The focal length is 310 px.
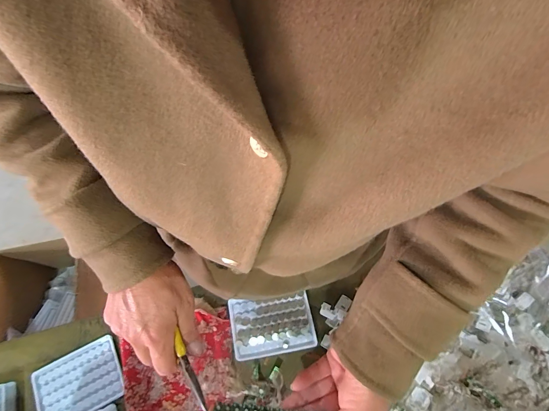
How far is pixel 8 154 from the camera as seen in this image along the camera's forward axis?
0.831ft

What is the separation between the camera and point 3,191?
1.502 metres

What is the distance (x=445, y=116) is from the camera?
15.6 centimetres

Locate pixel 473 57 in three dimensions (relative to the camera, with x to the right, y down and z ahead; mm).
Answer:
(87, -65, 138)

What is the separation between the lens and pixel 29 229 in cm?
135.2

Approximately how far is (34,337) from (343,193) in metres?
0.591

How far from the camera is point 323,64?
4.85 inches

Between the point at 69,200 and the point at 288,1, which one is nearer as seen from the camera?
the point at 288,1

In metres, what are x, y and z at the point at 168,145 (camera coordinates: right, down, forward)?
(-0.062, -0.035, 0.176)

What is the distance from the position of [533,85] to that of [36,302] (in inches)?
56.06

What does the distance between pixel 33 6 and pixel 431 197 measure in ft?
0.704

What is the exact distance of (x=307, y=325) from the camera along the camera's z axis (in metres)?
0.488

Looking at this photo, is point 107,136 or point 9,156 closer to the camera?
point 107,136

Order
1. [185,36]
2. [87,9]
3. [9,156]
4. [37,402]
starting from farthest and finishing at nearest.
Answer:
[37,402] > [9,156] > [87,9] > [185,36]

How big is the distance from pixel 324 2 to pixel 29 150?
0.275m

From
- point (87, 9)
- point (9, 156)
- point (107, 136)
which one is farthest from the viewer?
point (9, 156)

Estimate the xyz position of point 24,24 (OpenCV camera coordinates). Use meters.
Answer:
(-0.111, -0.081, 0.131)

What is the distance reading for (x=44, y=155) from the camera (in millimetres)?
253

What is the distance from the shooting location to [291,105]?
0.471 feet

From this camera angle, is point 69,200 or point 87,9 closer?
point 87,9

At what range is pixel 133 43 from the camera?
14.7 cm

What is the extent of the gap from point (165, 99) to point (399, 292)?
0.244m

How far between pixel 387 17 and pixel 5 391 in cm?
65.3
